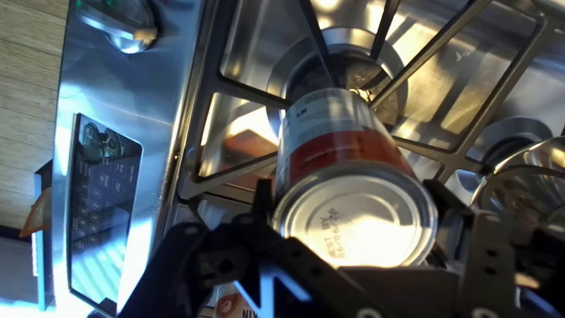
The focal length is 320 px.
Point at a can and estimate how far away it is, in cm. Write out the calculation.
Position in the image: (355, 209)
Edge pixels: (276, 171), (423, 186)
Span in the image = sqrt((423 - 276)^2 + (186 - 171)^2) = 148 px
Physical span: about 6.5 cm
Distance from the camera = focal length * physical span / span in the image = 320 * 6.5 / 148 = 14.1 cm
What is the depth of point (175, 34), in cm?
27.9
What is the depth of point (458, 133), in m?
0.386
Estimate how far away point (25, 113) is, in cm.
131.4
